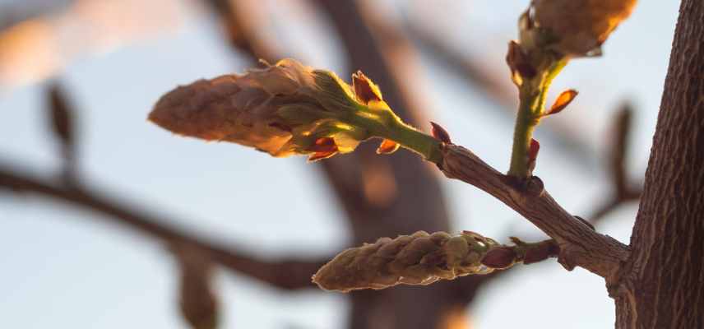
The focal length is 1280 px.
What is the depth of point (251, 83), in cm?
21.4
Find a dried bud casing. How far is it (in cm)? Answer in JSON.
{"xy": [270, 110], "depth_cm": 21.5}
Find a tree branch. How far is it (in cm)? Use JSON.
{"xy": [539, 213], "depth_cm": 21.1}
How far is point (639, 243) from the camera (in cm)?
21.2
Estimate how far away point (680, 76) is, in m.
0.211
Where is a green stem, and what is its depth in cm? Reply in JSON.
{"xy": [530, 116], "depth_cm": 21.2}
